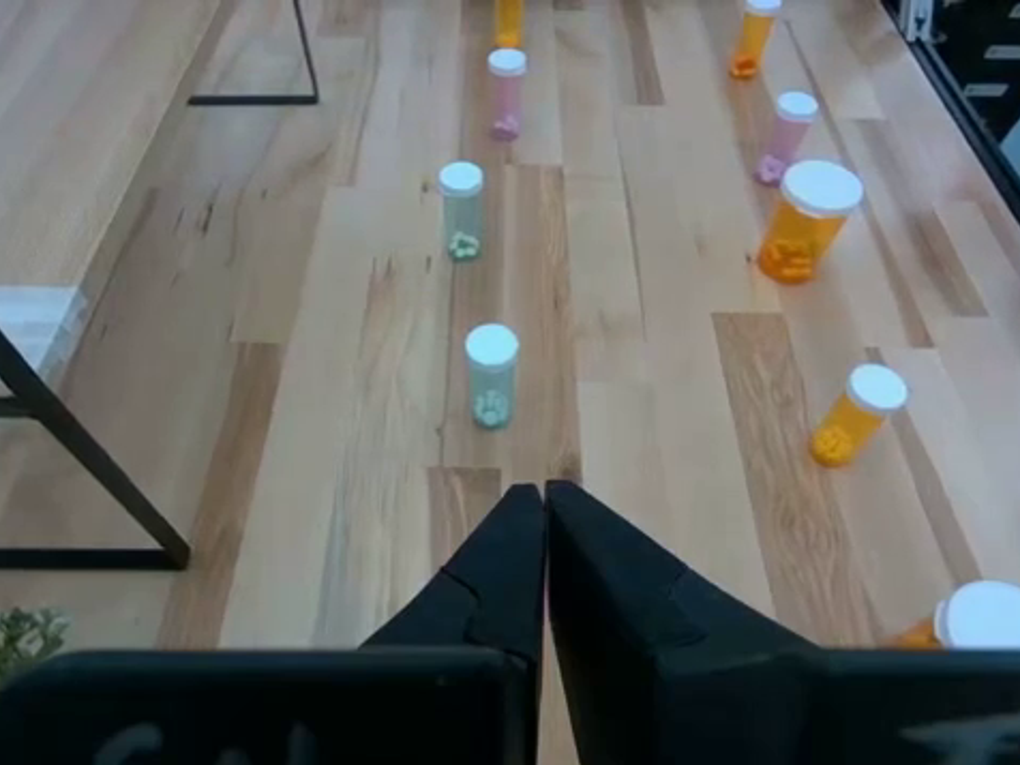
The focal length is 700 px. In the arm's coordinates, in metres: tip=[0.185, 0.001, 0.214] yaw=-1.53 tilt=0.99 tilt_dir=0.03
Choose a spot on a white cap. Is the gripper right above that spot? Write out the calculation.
White cap: pixel (991, 618)
Spot straight below the gripper: (499, 762)
Gap right in the image ≈ 0.190 m
Gap up in the image ≈ 0.037 m
Image right, in the arm's axes = (cos(yaw), sin(yaw)) = (cos(-1.53), sin(-1.53)) = (0.041, -0.999)
Image up, in the arm's axes = (-sin(yaw), cos(yaw)) = (0.999, 0.041)
Move = gap right × image right + gap up × image up = 0.190 × (0.041, -0.999) + 0.037 × (0.999, 0.041) = (0.045, -0.188) m
New position = tip + move = (0.185, 0.001) + (0.045, -0.188) = (0.230, -0.187) m
Length of the move = √(0.045² + (-0.188)²) = 0.193 m
Lined up (within 0.02 m)? 0.193 ≥ 0.02, so no
